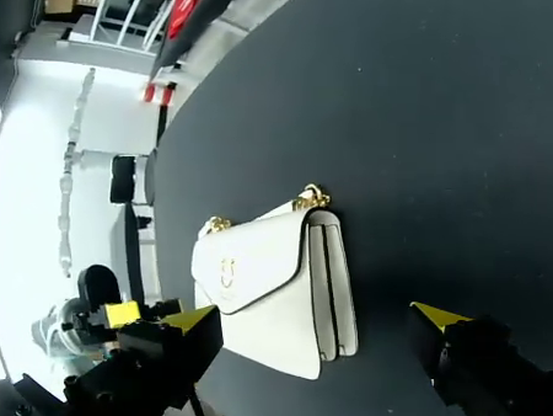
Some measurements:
camera-to-bag distance ... 200 mm
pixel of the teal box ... Not found
